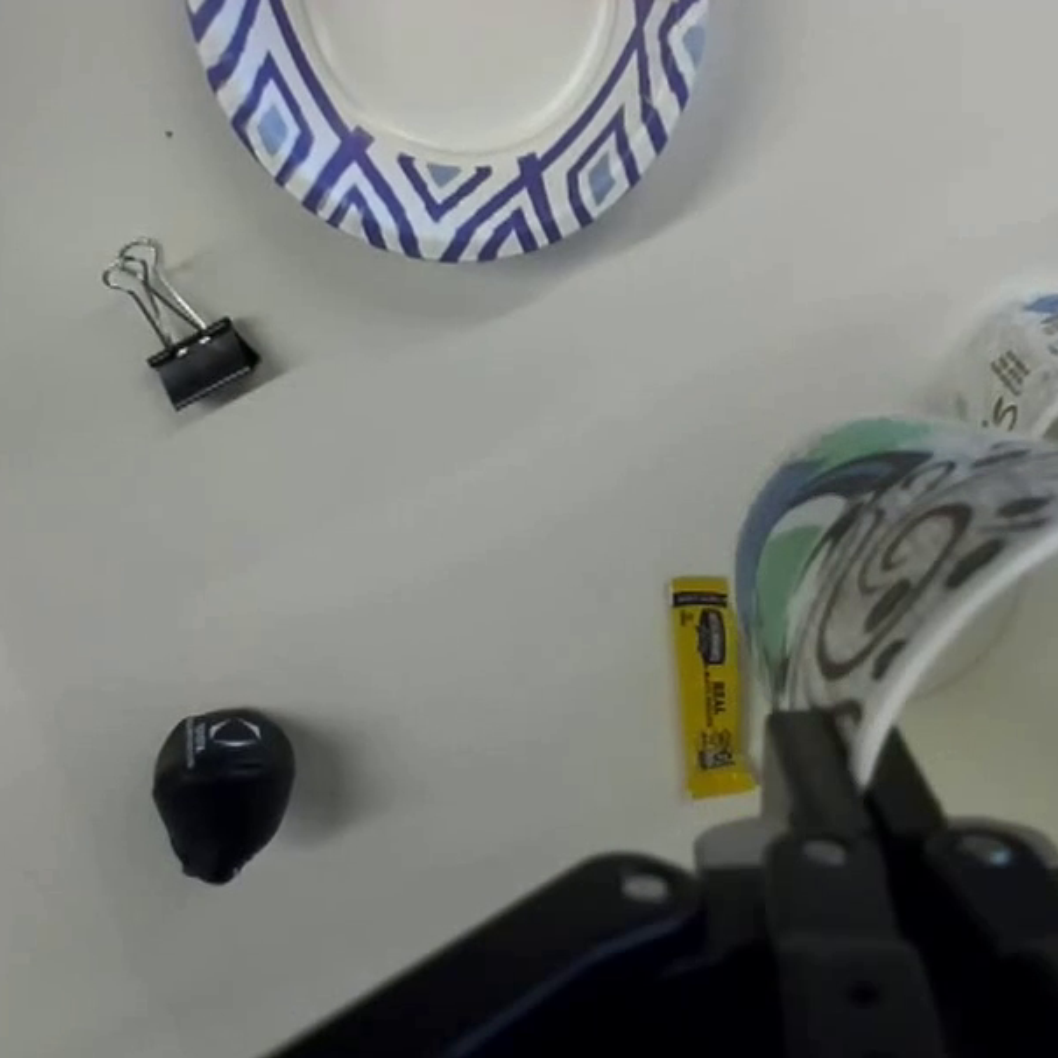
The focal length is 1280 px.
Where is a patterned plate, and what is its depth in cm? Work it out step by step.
Location: (459, 212)
Edge pixels: (233, 133), (675, 133)
Size in the image = 675 - 233 = 442 px
Actual size: about 13.4 cm
Distance from the camera = focal length * actual size / size in the image = 1280 * 13.4 / 442 = 38.8 cm
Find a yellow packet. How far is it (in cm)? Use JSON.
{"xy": [710, 687], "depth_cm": 53.8}
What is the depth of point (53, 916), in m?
0.601
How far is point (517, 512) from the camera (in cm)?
49.6
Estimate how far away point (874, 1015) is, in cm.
9.5
